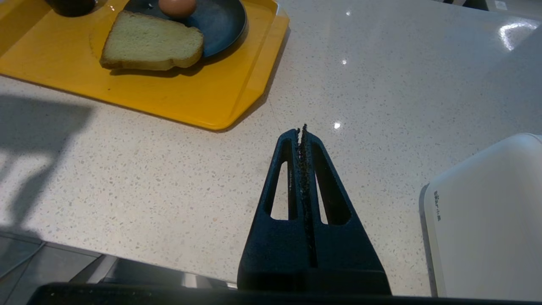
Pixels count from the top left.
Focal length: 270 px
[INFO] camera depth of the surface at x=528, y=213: 21 centimetres
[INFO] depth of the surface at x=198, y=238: 30 centimetres
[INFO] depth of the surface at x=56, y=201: 30 centimetres
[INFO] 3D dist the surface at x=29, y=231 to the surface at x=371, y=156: 40 centimetres
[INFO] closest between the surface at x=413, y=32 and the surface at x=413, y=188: The surface at x=413, y=188
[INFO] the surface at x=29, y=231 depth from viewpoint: 29 centimetres
